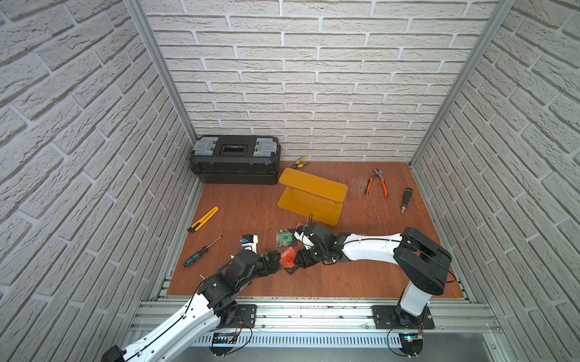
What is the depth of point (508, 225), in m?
0.699
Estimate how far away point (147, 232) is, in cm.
80.3
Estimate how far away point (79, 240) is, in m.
0.550
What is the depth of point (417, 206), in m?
1.054
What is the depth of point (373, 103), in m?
0.995
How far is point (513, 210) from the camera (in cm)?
68.1
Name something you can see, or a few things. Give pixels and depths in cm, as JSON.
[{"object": "green handled screwdriver", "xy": [192, 259], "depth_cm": 85.8}, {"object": "yellow handled pliers", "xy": [296, 165], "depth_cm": 121.1}, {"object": "yellow utility knife", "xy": [195, 227], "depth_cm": 96.1}, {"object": "yellow two-tier wooden shelf", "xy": [306, 194], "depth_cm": 94.2}, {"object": "orange handled pliers", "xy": [378, 173], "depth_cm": 116.7}, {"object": "black plastic toolbox", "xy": [223, 158], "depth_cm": 100.7}]
